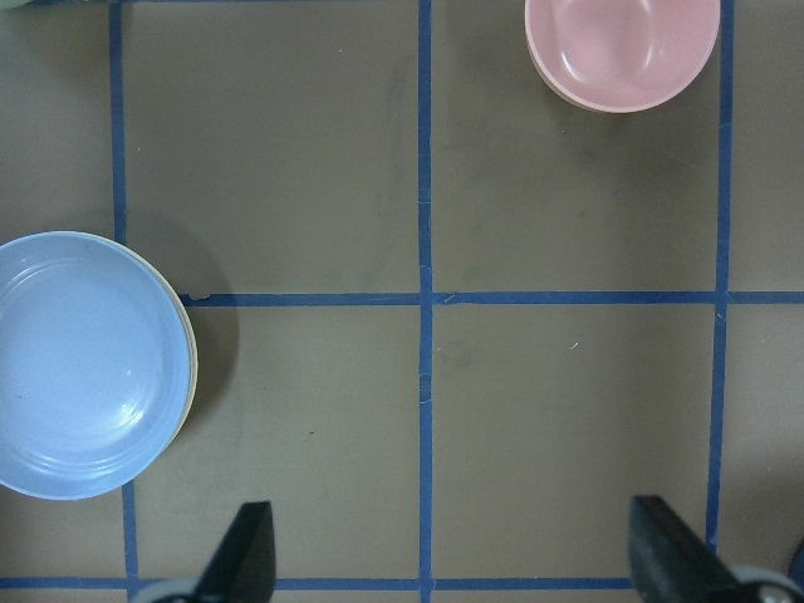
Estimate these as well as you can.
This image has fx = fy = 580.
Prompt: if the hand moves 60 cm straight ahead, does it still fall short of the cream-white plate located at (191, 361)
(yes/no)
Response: no

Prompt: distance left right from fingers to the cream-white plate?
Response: left by 17.7 cm

